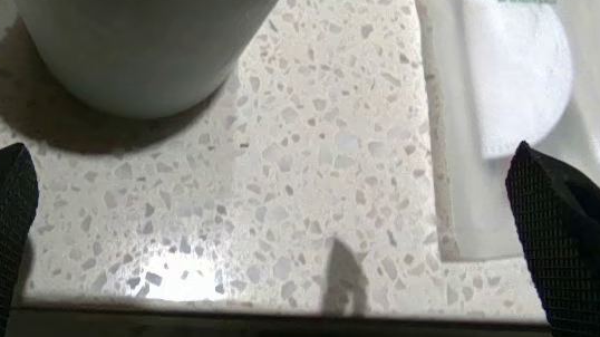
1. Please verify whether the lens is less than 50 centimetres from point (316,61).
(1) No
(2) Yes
2
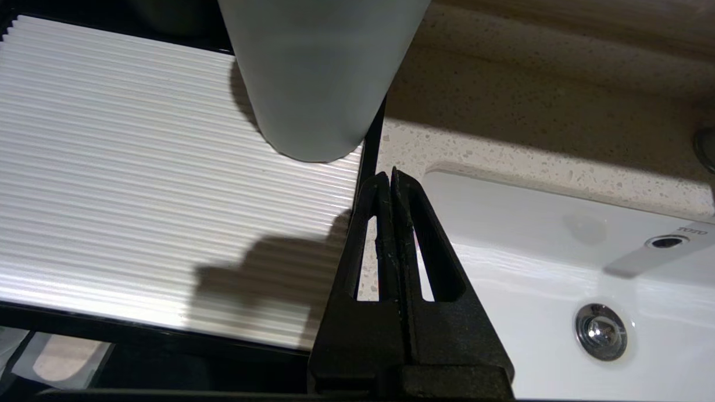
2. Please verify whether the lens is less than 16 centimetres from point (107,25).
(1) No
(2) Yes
1
